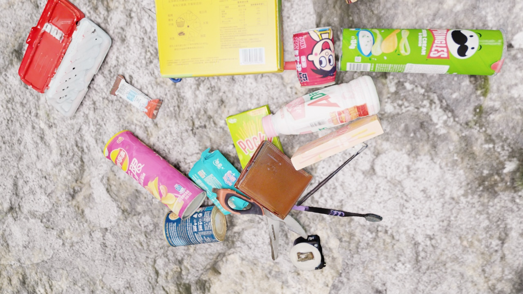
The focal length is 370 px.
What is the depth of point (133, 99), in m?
0.73
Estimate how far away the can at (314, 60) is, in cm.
62.8
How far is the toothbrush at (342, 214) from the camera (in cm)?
72.7
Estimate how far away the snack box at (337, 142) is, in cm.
65.1
